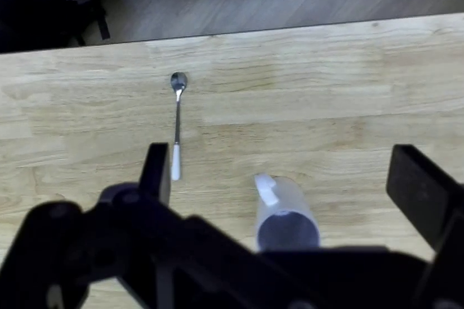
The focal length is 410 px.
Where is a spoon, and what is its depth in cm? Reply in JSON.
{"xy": [179, 81], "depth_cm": 61.5}
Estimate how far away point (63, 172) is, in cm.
68.4
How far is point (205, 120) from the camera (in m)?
0.637
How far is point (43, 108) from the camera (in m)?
0.660
